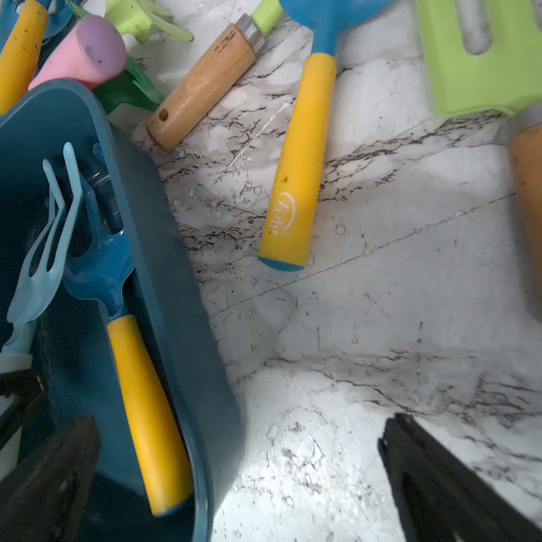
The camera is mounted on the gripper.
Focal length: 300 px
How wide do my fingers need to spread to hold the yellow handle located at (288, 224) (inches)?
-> 0.9 in
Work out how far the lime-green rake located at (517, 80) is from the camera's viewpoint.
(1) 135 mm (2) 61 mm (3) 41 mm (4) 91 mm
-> (1)
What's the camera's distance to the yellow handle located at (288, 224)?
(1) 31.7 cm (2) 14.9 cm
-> (2)
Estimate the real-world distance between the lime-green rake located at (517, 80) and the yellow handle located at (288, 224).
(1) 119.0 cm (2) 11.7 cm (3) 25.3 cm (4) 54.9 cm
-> (2)
